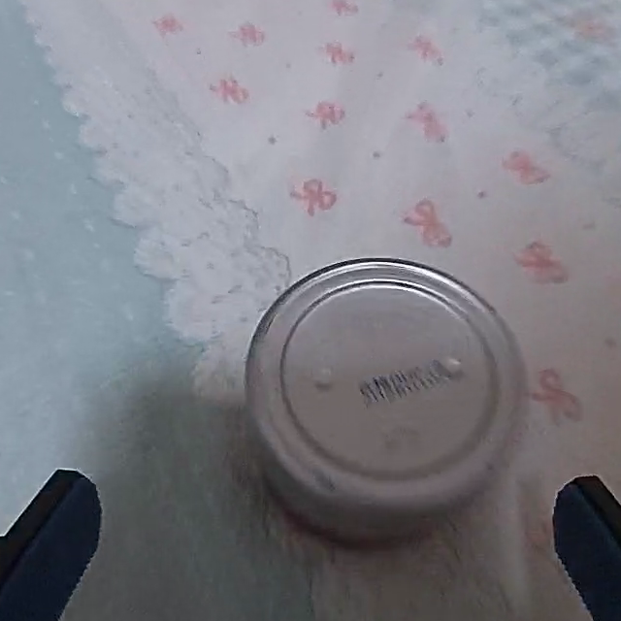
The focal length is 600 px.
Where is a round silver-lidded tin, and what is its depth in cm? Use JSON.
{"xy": [385, 381], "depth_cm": 10.3}
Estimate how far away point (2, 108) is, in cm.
19.3
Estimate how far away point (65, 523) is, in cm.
9.2
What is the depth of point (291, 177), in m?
0.176
